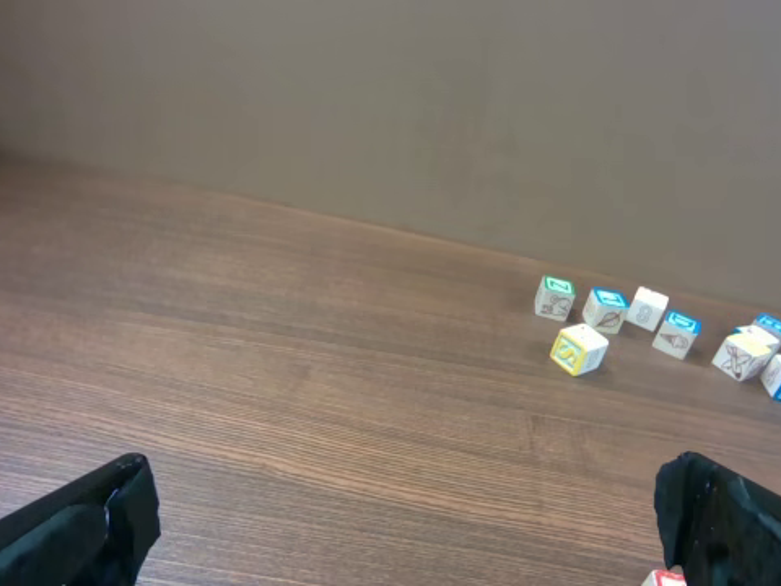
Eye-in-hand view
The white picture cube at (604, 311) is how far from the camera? The camera sees the white picture cube at (604, 311) at a depth of 49.6 centimetres.
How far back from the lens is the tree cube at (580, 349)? The distance from the camera to the tree cube at (580, 349) is 42.7 centimetres.
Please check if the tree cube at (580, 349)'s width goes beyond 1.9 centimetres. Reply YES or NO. YES.
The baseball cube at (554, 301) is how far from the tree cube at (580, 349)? The distance of the tree cube at (580, 349) from the baseball cube at (554, 301) is about 8.3 centimetres.
